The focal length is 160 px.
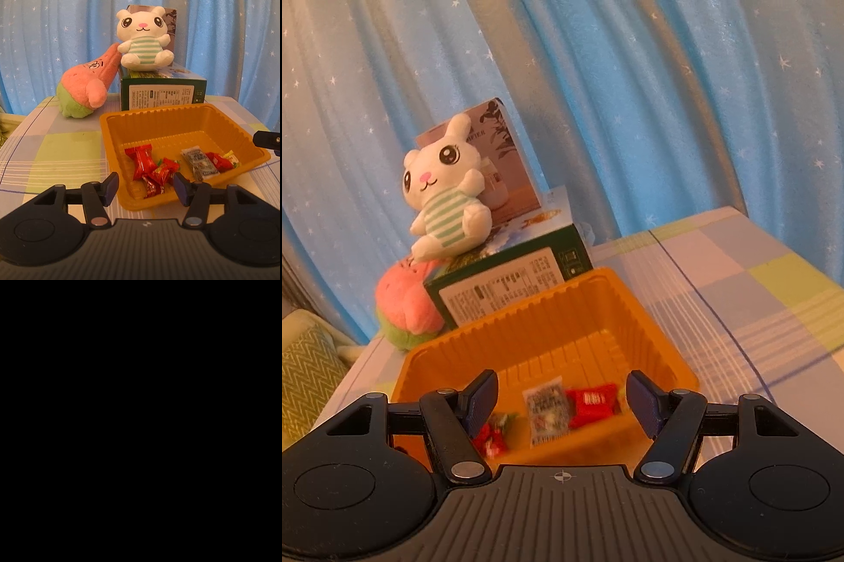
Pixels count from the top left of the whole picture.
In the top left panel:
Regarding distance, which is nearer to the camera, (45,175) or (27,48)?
(45,175)

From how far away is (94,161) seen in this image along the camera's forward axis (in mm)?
306

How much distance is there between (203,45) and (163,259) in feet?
2.544

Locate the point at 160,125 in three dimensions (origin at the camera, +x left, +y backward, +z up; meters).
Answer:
(-0.046, -0.354, 0.032)

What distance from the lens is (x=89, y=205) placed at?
73 mm

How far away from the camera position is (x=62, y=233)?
5.0cm

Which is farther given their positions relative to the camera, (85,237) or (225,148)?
(225,148)

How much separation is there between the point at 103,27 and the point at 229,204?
76.8cm

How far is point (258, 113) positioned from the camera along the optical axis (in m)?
0.675

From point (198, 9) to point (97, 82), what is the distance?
0.524m

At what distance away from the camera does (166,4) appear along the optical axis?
440 millimetres

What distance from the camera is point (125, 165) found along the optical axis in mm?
297

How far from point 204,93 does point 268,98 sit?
0.546 metres

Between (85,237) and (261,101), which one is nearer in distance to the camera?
(85,237)

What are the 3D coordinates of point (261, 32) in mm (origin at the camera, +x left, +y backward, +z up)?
(-547, -446, 490)

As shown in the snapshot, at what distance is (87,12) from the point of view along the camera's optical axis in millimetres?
521

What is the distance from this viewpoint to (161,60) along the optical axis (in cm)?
32.1
